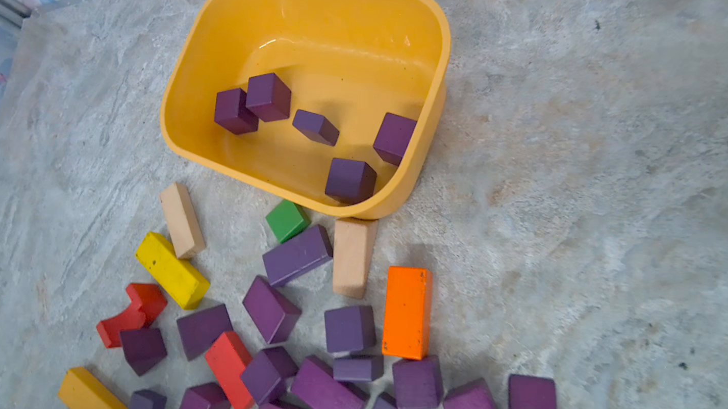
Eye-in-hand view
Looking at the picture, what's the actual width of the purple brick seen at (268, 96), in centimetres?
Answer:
Best guess: 3.9 centimetres.
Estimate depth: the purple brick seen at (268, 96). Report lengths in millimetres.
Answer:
I'd say 311 millimetres.
